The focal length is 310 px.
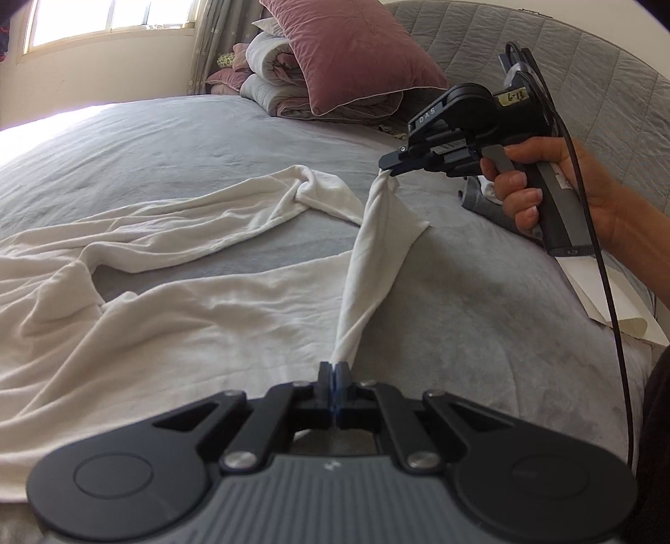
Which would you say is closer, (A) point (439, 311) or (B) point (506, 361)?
(B) point (506, 361)

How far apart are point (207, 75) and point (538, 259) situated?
2.267m

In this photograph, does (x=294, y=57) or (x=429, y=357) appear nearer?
(x=429, y=357)

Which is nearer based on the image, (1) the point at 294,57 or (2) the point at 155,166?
(2) the point at 155,166

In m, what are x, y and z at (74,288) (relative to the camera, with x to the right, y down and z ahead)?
(-0.153, -0.004, 0.139)

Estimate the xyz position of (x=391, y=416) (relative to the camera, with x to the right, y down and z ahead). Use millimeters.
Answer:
(16, 33, 80)

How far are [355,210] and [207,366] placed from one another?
254 millimetres

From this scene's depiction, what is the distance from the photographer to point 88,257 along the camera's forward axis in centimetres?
17.4

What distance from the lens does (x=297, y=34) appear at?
67.2cm

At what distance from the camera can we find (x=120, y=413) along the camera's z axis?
118 mm

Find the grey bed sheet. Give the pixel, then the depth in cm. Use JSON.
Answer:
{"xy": [167, 138], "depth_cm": 48.7}

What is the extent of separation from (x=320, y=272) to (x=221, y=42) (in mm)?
2329

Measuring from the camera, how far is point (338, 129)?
2.570 ft

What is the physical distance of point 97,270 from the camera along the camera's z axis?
0.188 m

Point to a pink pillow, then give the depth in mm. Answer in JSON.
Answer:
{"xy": [351, 55], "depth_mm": 652}

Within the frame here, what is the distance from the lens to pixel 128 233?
0.704 ft

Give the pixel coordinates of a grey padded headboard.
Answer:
[565,62]

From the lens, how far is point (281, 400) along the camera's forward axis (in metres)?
0.090

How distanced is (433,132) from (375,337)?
0.178 m

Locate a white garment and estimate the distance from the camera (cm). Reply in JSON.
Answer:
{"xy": [188, 301], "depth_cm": 17.5}

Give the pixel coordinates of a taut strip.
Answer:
[377,250]

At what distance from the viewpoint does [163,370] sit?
143 millimetres
